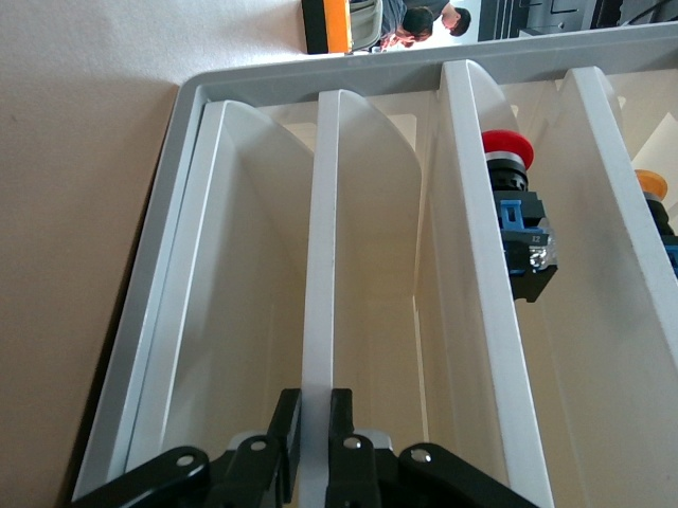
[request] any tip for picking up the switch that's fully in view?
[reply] Grip it gently by the sides of its body and avoid pressing the cap or squeezing the clear part.
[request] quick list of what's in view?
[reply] Divided bin, two push-button switches, black gripper fingers, people in background
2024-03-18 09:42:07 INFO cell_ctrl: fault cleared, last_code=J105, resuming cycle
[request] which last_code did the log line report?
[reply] The reported last_code was J105.
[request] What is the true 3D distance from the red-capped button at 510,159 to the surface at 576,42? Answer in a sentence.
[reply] The straight-line distance between the red-capped button at 510,159 and the surface at 576,42 is 8.2cm.
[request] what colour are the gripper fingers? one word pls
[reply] Black
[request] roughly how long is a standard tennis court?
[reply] About 23.8 metres
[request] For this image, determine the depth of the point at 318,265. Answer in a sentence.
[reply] Along the camera's viewing axis, the point at 318,265 is 17.7cm out.
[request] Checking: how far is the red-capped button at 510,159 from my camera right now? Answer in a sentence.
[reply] From where the picture was taken, the red-capped button at 510,159 is about 19.2cm away.
